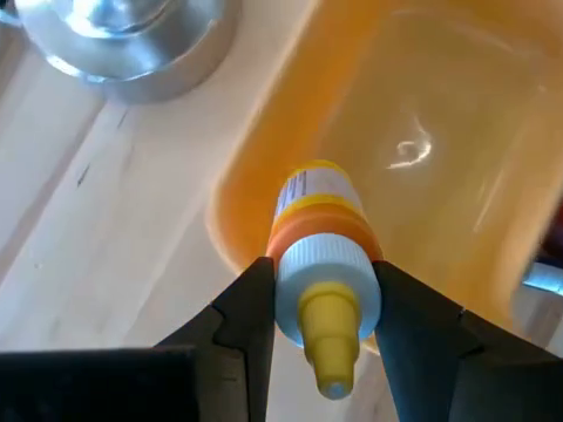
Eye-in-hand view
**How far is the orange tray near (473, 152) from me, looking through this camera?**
22.4 cm

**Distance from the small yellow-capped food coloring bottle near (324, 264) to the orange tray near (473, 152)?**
17.6 cm

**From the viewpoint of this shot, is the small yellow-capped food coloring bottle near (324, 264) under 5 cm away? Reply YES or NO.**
NO

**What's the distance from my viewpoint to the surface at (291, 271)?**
9.4 cm

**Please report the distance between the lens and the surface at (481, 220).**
22.1 cm

